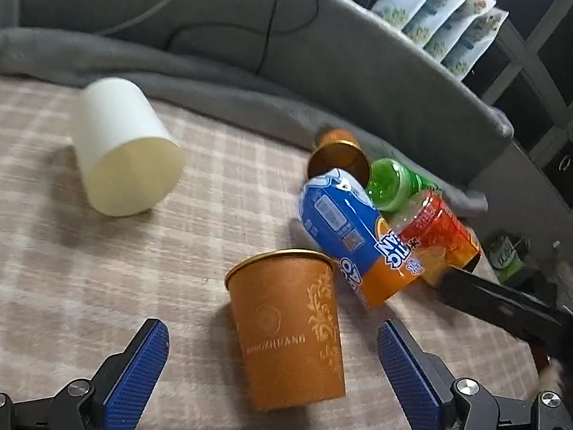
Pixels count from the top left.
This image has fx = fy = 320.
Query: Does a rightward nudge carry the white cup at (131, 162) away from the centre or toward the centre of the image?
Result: toward the centre
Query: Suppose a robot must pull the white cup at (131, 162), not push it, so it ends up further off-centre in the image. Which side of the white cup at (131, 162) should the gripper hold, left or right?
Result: left
